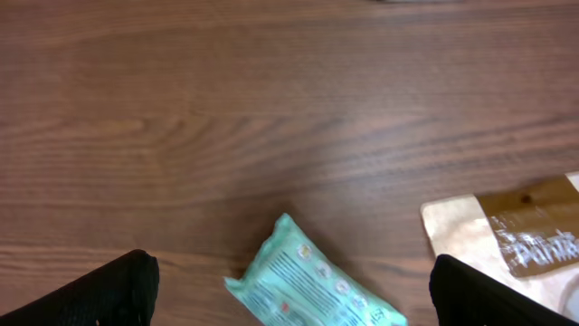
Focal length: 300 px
- Calling sorted(objects, key=lambda o: o.y) on pixel coordinates with y pointing down, which is last, the brown pouch or the green wipes packet at <294, 290>?
A: the green wipes packet
B: the brown pouch
- A
- If the green wipes packet at <294, 290> were pushed straight away from the brown pouch, which way would it move from the camera's view, right or left?
A: right
B: left
- B
- If one person said the brown pouch is left of the green wipes packet at <294, 290> and another said the green wipes packet at <294, 290> is left of the brown pouch, which claim would be right, the first claim or the second claim?
A: the second claim
B: the first claim
- A
- Counting pixel rows from the top of the image, which of the brown pouch or the green wipes packet at <294, 290> has the lower row index?
A: the green wipes packet
B: the brown pouch
- B
